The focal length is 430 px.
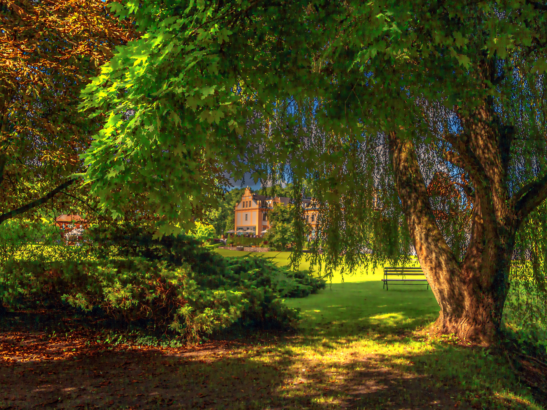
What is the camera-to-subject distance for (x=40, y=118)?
27.4 ft

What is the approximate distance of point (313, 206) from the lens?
916 cm

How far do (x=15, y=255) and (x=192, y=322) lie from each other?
245 inches

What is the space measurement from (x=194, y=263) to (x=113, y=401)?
4631 millimetres

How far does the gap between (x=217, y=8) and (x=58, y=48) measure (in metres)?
5.45

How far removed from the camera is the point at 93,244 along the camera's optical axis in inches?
407

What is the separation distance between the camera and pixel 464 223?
9876mm

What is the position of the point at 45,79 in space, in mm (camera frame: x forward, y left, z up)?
(7221, 3777, 2084)

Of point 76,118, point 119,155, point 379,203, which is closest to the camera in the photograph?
point 119,155

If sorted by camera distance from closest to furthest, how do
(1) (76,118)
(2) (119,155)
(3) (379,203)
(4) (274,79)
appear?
1. (2) (119,155)
2. (4) (274,79)
3. (1) (76,118)
4. (3) (379,203)

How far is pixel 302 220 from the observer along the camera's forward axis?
28.6 feet

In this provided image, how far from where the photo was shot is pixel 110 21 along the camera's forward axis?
8.66 m

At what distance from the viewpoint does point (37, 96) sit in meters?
7.47

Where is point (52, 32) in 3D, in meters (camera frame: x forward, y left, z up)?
(8.42, 4.27, 3.33)

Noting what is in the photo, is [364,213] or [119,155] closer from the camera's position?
[119,155]

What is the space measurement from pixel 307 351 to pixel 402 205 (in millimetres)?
4008

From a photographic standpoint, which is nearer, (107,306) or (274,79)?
(274,79)

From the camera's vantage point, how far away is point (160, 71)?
4.51 meters

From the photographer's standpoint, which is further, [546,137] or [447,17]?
[546,137]

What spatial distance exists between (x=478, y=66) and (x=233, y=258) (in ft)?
25.7

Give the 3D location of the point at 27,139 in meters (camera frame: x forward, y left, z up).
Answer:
(9.17, 5.16, 1.37)

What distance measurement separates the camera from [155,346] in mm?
8959

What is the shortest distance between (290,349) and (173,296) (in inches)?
105
